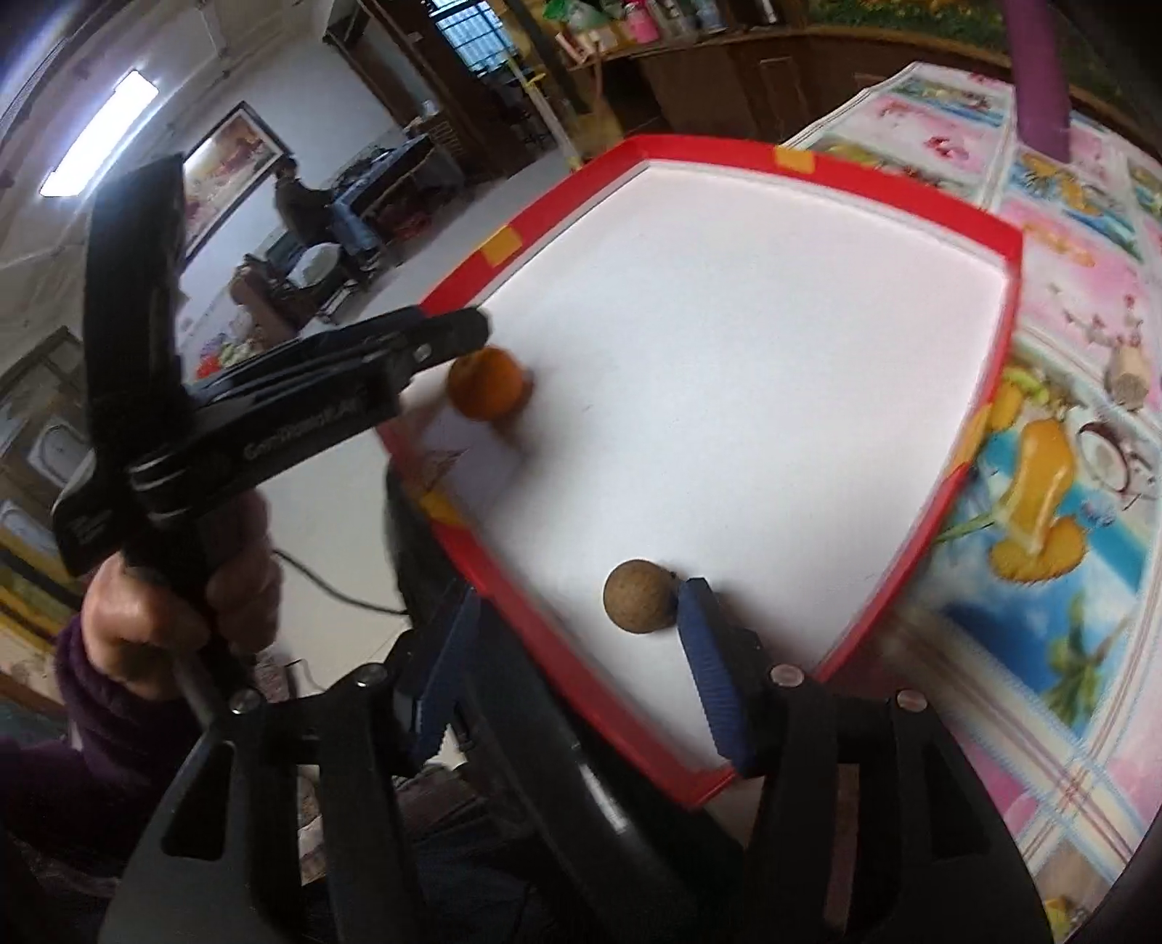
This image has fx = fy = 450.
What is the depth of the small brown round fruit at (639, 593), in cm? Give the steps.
Real span ≈ 2.1 cm
Opposite edges: (638, 633), (640, 560)
Apparent span = √((640 − 638)² + (633 − 560)²) = 73 px
Depth = focal length × real span / apparent span = 450 × 2.1 / 73 = 12.9 cm
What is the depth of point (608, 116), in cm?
146.2
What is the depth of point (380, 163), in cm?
253.8
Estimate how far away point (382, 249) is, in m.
2.716
